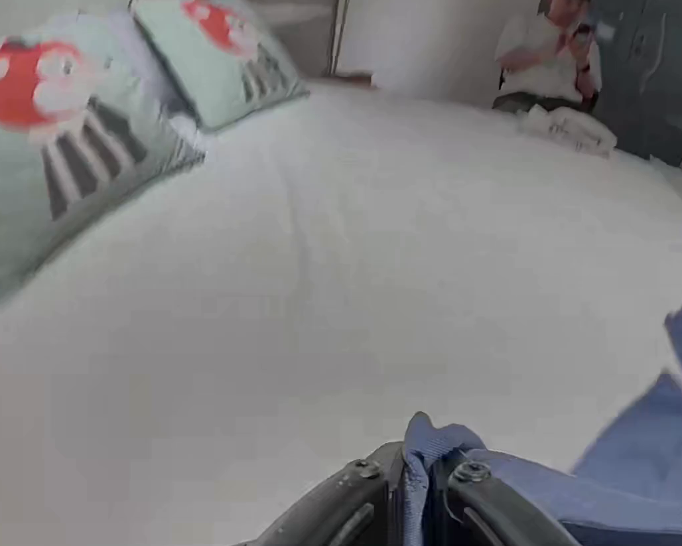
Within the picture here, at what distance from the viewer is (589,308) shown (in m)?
0.374

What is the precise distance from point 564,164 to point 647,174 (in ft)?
1.178

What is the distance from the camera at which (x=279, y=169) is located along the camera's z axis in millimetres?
618

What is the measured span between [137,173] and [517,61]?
5.002 feet

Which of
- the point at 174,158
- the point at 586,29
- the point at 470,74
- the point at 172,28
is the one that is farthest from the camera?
the point at 470,74

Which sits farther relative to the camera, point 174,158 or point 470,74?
point 470,74

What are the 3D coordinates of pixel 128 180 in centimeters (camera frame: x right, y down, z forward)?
(-32.4, -13.7, 51.1)

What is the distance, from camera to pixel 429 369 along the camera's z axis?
0.313 metres

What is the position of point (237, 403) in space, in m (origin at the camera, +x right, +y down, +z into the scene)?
(-0.087, 0.102, 0.288)

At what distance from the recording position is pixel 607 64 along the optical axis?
1892 mm

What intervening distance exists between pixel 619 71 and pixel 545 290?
8.672ft

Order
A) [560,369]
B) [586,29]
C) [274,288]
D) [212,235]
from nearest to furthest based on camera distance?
[560,369] → [274,288] → [212,235] → [586,29]

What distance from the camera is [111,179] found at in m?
0.484

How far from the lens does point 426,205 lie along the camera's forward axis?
1.765ft

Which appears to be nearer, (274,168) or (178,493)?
(178,493)

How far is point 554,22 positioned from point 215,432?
184.8cm

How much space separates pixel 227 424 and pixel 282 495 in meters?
0.073

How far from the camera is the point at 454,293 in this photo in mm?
391

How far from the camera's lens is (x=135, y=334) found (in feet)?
1.116

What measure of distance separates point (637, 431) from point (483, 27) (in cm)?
261.6

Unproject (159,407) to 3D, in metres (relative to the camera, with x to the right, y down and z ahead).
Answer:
(-0.154, 0.106, 0.282)

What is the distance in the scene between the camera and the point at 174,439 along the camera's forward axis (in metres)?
0.261

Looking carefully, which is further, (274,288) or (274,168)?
(274,168)
